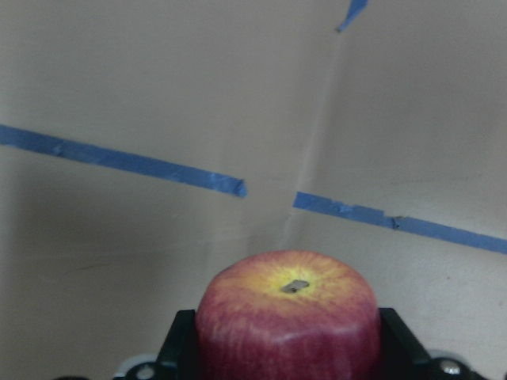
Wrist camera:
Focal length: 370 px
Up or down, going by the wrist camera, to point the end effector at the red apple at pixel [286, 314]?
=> up
